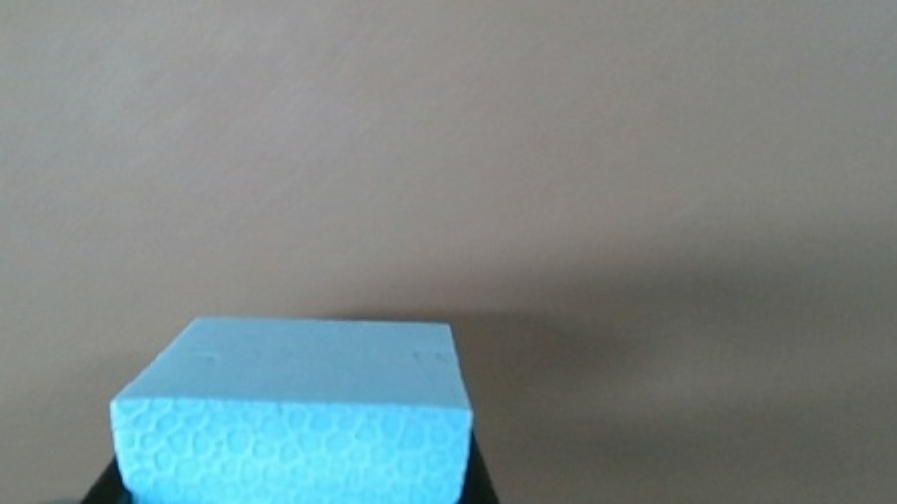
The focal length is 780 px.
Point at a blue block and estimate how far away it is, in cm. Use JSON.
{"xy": [295, 452], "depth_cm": 12.5}
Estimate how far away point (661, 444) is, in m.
0.237
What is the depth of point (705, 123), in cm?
23.6
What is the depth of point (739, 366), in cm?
23.5
